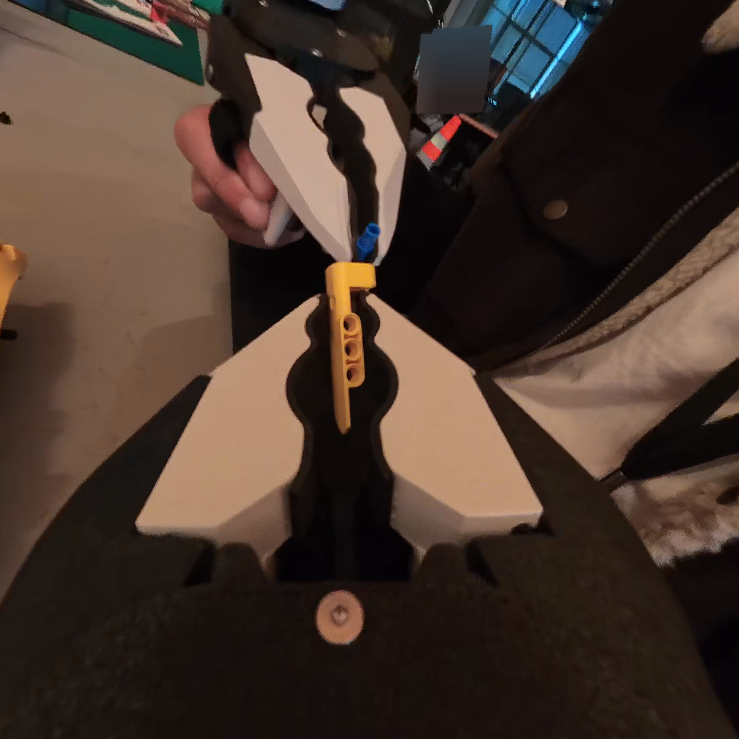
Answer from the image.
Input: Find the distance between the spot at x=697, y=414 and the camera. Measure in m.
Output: 0.198 m
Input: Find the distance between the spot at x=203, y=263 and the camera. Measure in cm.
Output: 29.6 cm
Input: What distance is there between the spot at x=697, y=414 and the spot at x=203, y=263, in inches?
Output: 12.2 in
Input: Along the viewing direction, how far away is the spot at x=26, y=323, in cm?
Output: 19.6 cm
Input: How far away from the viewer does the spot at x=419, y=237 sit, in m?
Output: 0.355 m
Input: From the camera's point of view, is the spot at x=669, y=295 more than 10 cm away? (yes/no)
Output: Yes
